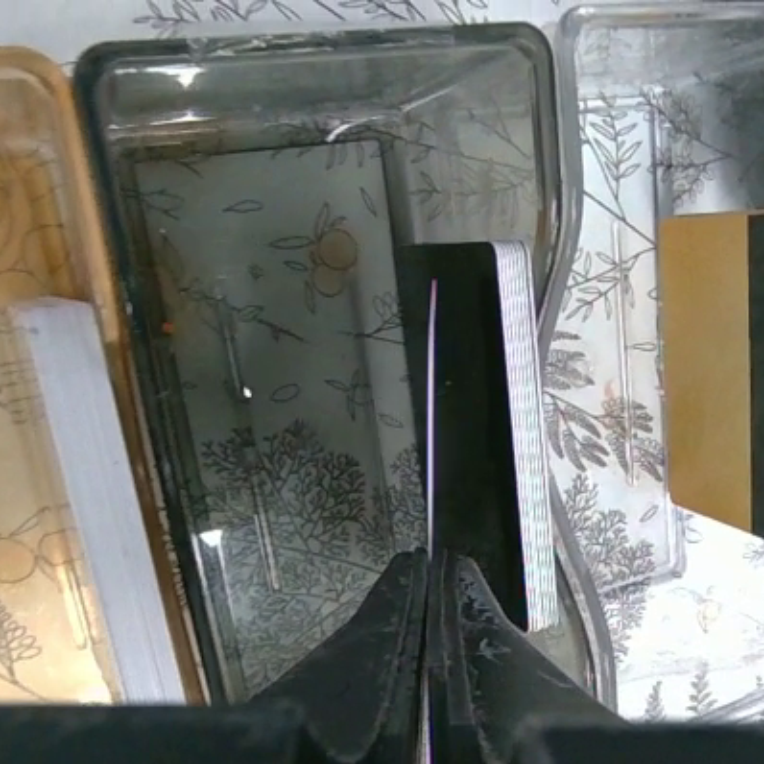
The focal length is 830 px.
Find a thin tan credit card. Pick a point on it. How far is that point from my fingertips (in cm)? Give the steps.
Where the fingertips would meet: pixel (433, 573), depth ~ 14.9 cm
Thin tan credit card: pixel (743, 263), depth ~ 20.5 cm
Forward = object depth - fingertip depth = 20.5 - 14.9 = 5.6 cm
Right of the fingertips ~ 7.7 cm
Down from the fingertips ~ -7.0 cm
Straight-line distance = sqrt(forward**2 + right**2 + down**2) = sqrt(5.6**2 + 7.7**2 + (-7.0)**2) = 11.8 cm
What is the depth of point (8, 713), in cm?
3.3
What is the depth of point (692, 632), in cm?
28.1
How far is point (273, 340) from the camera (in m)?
0.201
